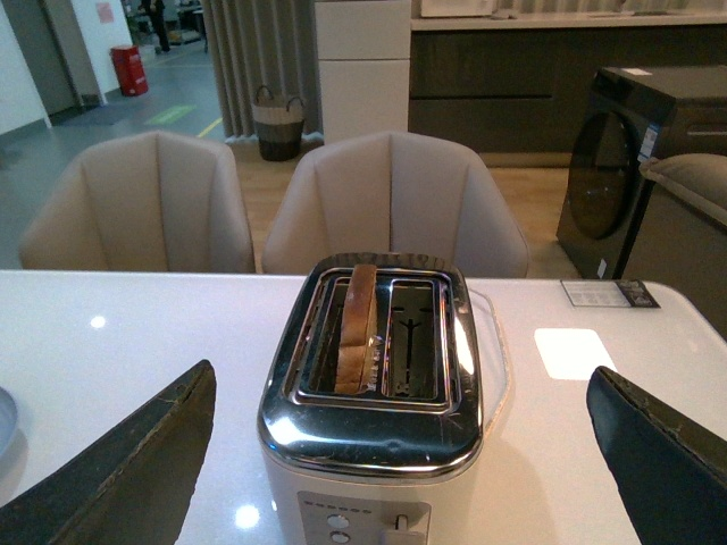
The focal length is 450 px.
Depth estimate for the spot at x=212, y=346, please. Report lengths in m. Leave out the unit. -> 0.632
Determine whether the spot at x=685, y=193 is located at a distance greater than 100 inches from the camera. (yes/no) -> no
